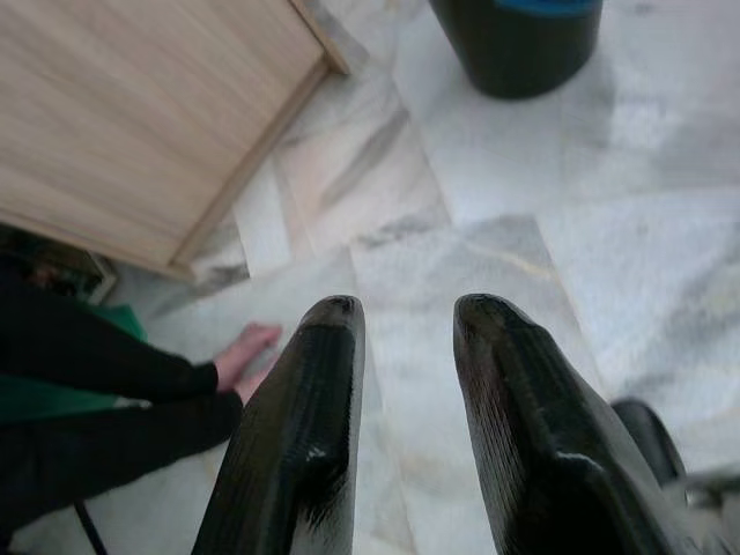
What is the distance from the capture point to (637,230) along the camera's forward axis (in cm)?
69.8

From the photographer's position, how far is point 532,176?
79.7 cm

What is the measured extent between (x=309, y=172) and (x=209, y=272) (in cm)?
31.1

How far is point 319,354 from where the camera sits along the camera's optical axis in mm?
70

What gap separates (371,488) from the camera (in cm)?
76.2

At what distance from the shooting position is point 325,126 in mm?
1016

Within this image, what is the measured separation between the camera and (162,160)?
854 millimetres

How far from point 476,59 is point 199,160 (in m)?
0.540

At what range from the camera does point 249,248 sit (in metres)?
1.009

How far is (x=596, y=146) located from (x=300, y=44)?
0.579 m

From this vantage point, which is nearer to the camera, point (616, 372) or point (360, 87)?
point (616, 372)

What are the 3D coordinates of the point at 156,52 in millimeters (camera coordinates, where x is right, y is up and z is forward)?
(-341, 352, 744)

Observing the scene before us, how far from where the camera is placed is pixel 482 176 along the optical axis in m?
0.836

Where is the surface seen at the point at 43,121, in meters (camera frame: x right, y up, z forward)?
(-0.487, 0.226, 0.696)

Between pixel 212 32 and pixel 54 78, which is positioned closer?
pixel 54 78

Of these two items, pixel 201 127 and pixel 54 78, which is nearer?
pixel 54 78

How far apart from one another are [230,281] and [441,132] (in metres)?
0.532

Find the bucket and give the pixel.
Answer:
(517,39)
